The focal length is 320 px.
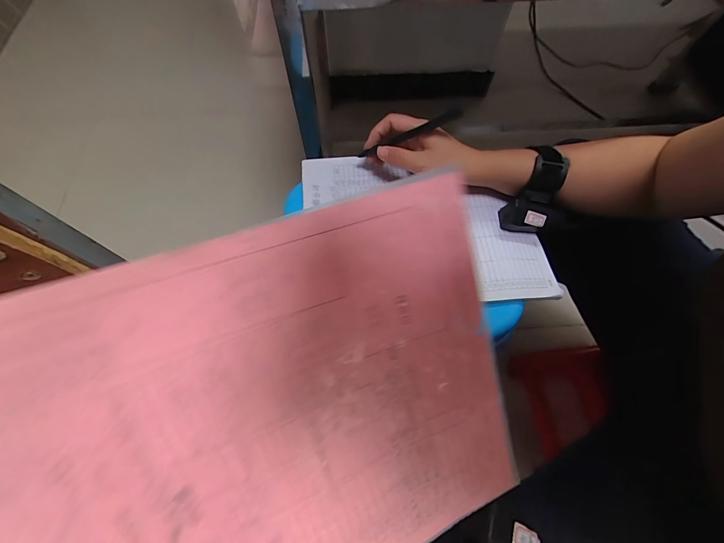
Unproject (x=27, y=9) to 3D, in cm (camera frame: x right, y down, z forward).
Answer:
(-147.4, -115.5, 142.3)

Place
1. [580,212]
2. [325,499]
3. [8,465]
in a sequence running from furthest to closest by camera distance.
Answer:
[580,212] > [325,499] > [8,465]

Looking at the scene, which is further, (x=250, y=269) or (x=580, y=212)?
(x=580, y=212)

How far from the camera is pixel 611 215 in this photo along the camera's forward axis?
370mm

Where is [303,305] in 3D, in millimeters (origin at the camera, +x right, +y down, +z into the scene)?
(-30, 17, 163)

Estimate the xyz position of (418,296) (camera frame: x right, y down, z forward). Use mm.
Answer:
(31, 13, 175)

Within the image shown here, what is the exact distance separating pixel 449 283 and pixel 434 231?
0.031m

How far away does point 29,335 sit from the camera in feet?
0.445

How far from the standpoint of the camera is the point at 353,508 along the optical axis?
18.5cm

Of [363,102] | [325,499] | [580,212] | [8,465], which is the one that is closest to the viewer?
[8,465]

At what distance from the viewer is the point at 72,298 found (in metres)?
0.138

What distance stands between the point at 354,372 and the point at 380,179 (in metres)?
0.307

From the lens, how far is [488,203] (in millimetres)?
410

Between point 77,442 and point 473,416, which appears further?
point 473,416

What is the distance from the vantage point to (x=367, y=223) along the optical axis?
0.523 feet

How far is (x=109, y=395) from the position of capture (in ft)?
0.477

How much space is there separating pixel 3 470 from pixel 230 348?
9.9 centimetres

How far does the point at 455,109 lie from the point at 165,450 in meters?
1.451

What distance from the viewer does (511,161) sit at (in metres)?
0.375

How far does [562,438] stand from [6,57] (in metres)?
2.305

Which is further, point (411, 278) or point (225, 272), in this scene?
point (411, 278)

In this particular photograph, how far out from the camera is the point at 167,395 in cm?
15.2

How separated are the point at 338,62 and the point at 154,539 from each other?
122.2 cm
